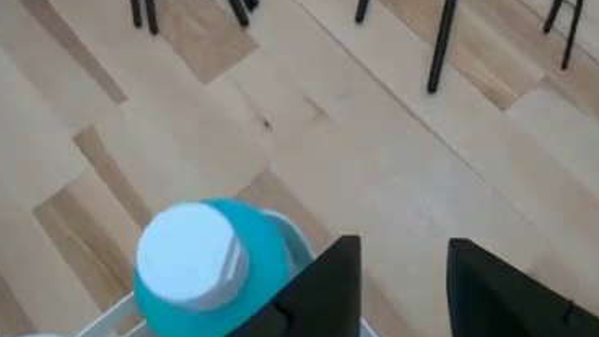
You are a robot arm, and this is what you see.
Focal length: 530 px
**Question:** If you cut the picture in two and binned the half without the teal bottle at x=201, y=272, which half, left or right, did you bin?
(A) left (B) right
**Answer:** B

**Question:** A hand reaching in from which edge of the photo is less likely to knock the teal bottle at x=201, y=272, left or right?
(A) left (B) right
**Answer:** B

